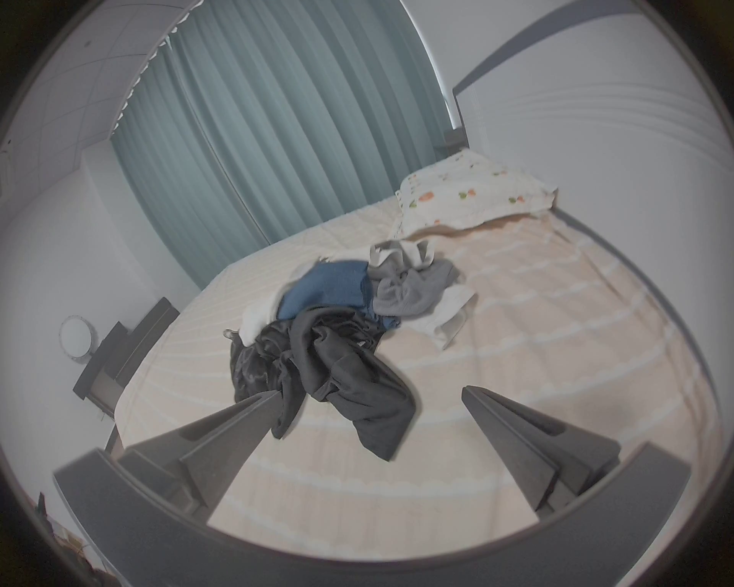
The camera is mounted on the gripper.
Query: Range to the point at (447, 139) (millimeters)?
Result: 1002 millimetres
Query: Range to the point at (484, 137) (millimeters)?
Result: 575 millimetres
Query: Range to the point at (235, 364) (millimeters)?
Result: 371 millimetres
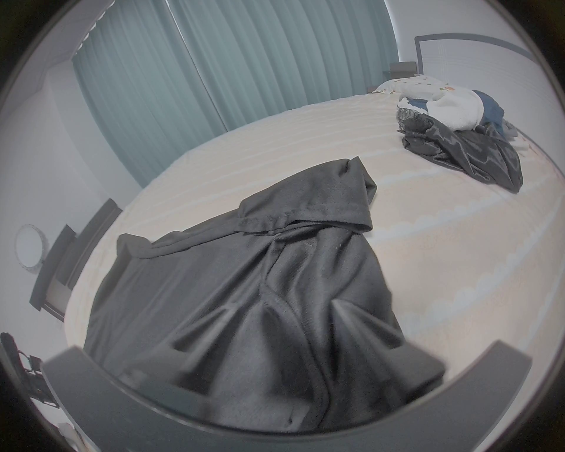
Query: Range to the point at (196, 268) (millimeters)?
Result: 158 millimetres
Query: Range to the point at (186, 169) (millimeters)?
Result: 566 millimetres
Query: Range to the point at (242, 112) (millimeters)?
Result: 1173 millimetres
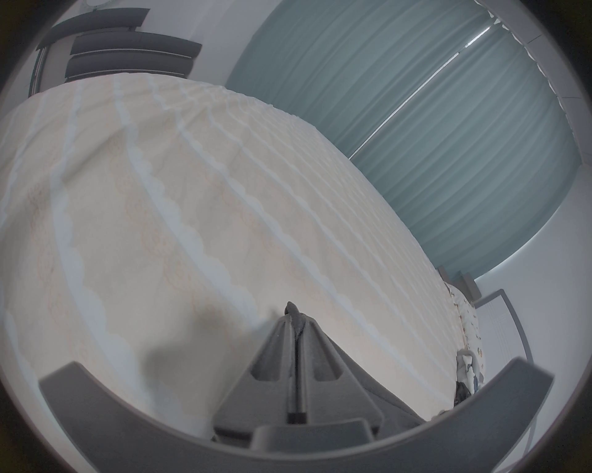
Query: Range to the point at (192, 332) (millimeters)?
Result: 69 millimetres
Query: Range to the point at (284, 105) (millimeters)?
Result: 1225 millimetres
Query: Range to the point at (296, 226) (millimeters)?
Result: 181 millimetres
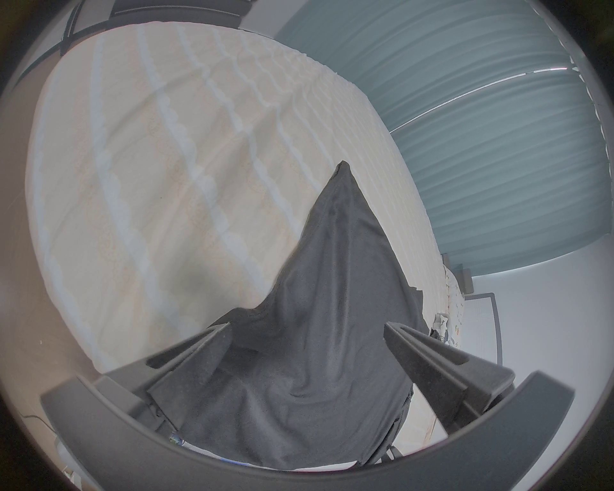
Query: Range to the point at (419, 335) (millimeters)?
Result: 65 millimetres
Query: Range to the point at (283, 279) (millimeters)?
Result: 164 millimetres
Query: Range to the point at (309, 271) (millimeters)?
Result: 186 millimetres
